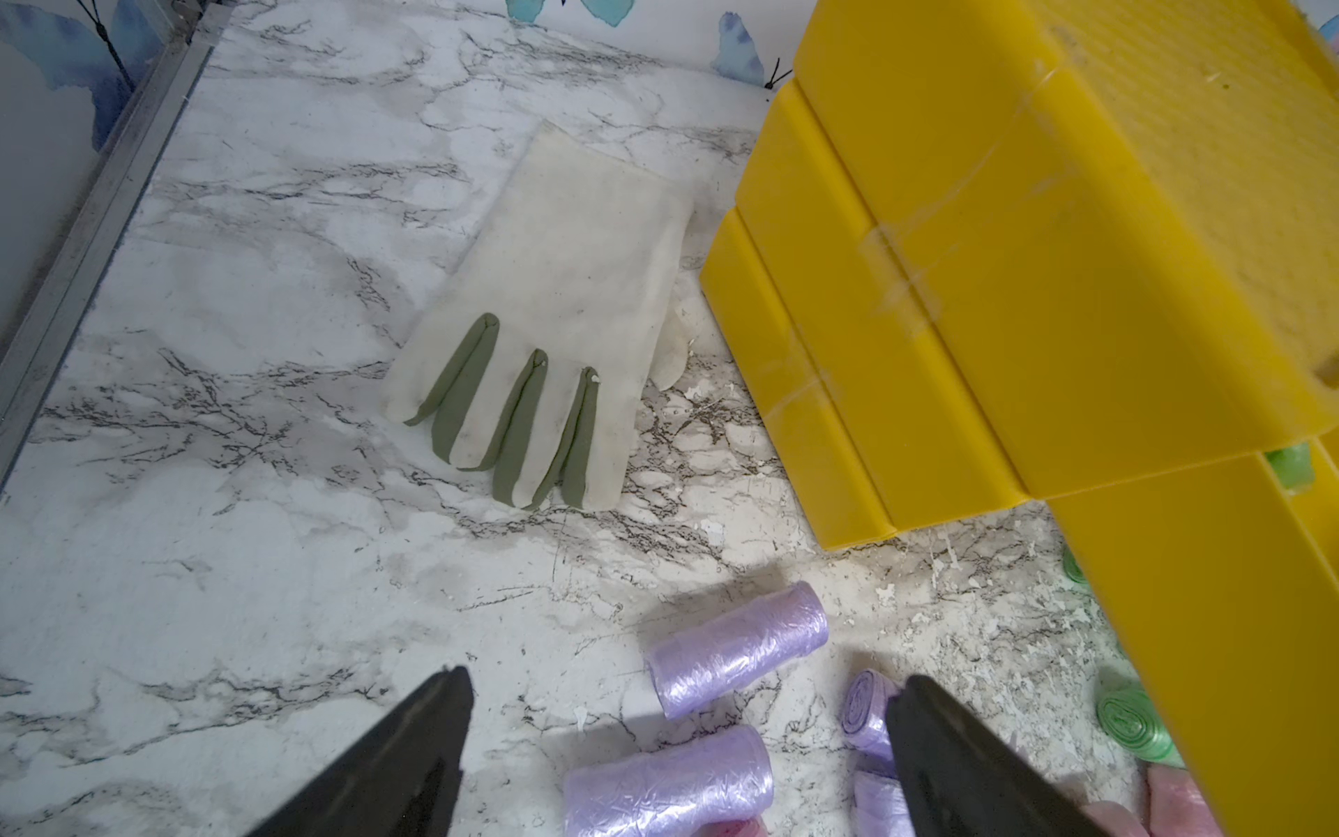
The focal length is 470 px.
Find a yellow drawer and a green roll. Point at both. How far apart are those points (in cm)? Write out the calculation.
Yellow drawer: at (936, 463), depth: about 20.0 cm
Green roll: at (1127, 716), depth: about 29.3 cm
Offset across the image: about 23.1 cm
Depth offset = 29.3 - 20.0 = 9.3 cm
Distance = sqrt(offset across the image^2 + depth offset^2) = sqrt(23.1^2 + 9.3^2) = 24.9 cm
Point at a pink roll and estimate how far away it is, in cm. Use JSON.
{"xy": [1178, 809], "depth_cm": 28.0}
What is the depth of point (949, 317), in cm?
17.8
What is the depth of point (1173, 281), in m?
0.120
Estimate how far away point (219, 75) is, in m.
0.317
